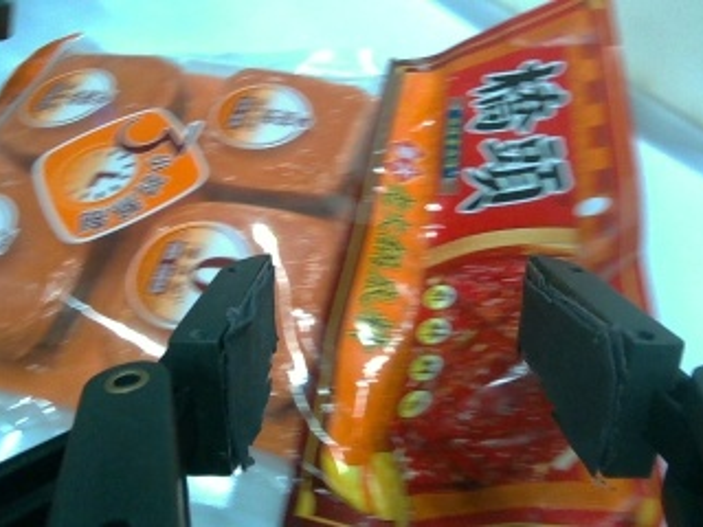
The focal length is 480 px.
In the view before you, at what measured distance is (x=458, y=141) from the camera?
0.529 ft

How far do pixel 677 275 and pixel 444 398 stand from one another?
3.85 inches

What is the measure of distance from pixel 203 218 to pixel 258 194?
0.062ft

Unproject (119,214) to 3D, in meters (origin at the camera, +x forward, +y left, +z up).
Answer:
(0.155, 0.075, 0.016)

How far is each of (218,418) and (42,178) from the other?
138 millimetres

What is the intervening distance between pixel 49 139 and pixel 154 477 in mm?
168

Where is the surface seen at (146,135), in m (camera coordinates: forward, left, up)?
(0.170, 0.073, 0.046)

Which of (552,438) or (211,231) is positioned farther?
(211,231)

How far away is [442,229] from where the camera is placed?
0.477 ft

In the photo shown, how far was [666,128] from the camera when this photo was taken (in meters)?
0.191

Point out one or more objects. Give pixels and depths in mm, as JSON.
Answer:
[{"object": "orange packet", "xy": [113, 220], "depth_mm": 154}, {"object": "red packet", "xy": [486, 273], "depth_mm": 134}]

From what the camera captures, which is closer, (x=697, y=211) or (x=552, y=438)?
(x=552, y=438)

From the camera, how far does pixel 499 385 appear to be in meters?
0.105

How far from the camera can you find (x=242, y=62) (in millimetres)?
232

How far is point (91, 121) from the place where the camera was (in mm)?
177

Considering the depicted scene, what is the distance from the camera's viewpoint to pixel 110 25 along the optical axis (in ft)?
0.826

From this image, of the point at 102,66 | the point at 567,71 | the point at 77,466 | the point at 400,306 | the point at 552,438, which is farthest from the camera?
the point at 102,66

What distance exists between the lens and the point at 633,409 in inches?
2.77
